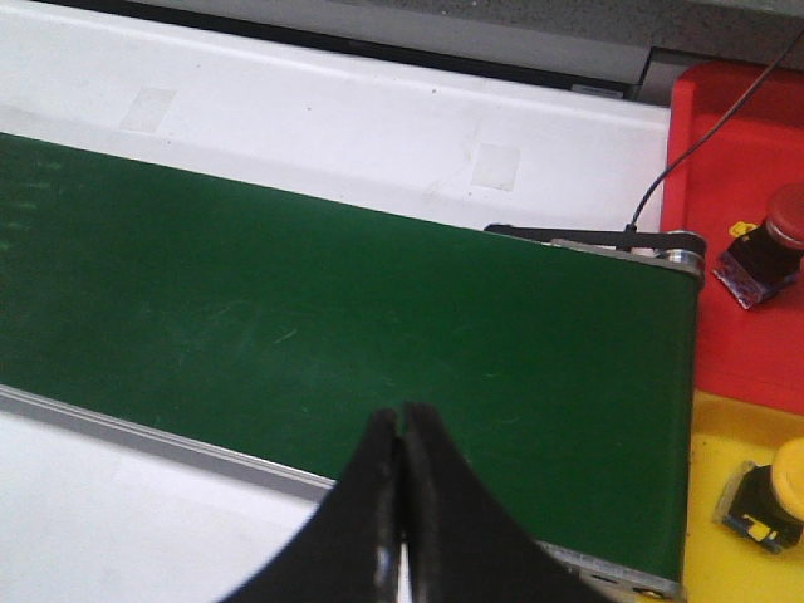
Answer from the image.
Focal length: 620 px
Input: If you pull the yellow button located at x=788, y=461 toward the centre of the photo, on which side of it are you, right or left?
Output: left
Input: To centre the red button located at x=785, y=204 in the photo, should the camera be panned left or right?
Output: right
